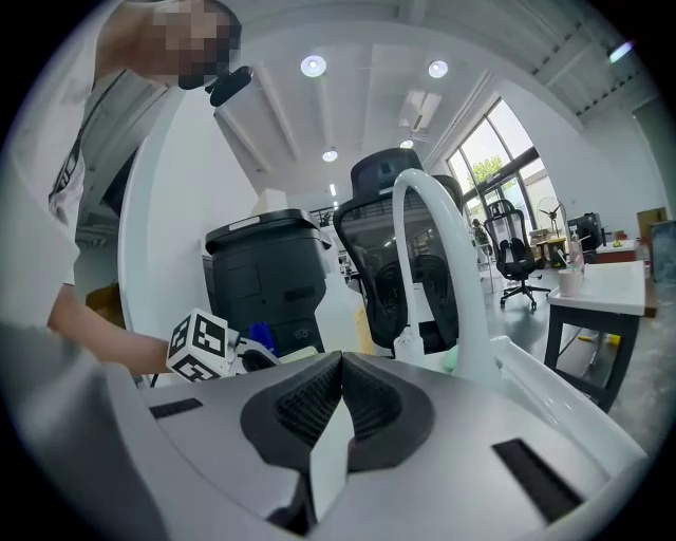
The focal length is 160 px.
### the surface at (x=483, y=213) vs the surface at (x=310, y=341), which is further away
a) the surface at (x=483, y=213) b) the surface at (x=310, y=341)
a)

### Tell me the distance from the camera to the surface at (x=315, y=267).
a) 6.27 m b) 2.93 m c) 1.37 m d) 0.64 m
d)

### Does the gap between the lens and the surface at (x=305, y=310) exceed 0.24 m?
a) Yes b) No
a)

